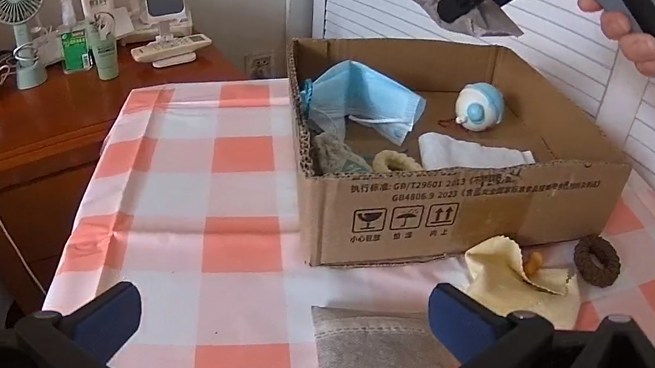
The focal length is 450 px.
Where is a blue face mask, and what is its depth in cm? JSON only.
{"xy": [350, 89], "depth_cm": 40.4}
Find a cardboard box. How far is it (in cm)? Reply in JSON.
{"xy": [410, 215], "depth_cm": 27.0}
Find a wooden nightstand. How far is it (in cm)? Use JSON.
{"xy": [37, 140], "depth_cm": 52.8}
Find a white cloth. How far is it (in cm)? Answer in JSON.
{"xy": [439, 151], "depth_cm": 35.4}
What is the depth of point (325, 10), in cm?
103.3
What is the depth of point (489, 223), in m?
0.280
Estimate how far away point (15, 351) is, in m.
0.078
